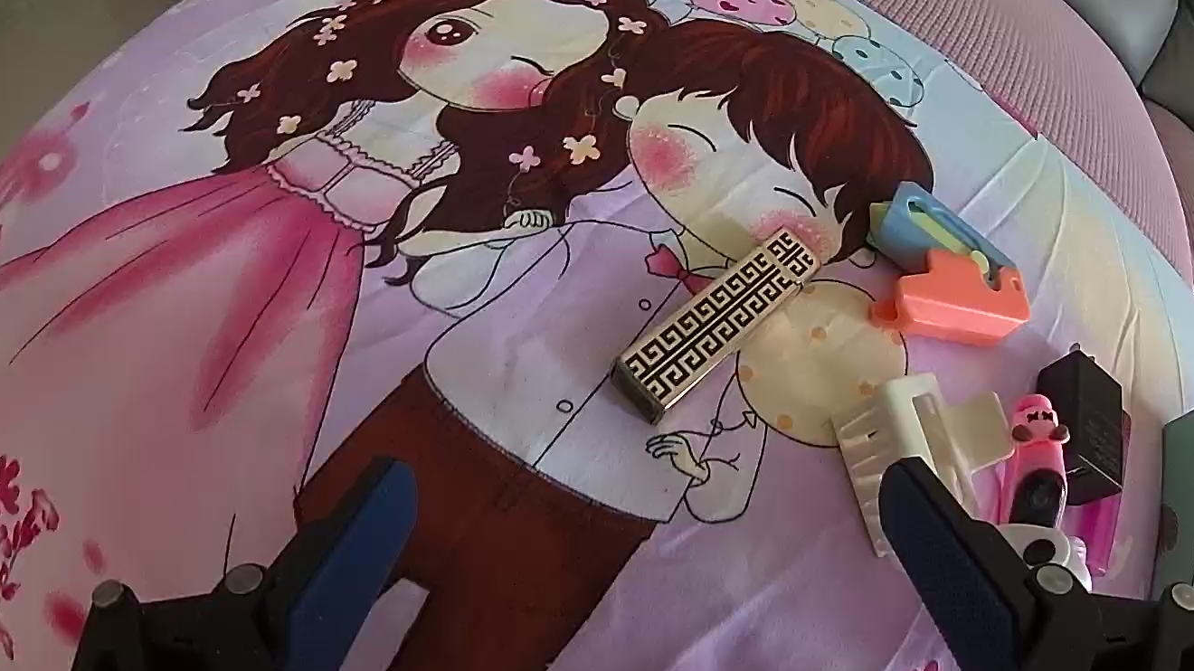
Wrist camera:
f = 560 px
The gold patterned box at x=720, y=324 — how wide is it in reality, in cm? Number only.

2.0

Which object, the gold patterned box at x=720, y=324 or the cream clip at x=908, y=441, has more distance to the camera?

gold patterned box

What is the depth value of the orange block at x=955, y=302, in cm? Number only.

17.5

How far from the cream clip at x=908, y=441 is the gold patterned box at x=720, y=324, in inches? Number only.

2.5

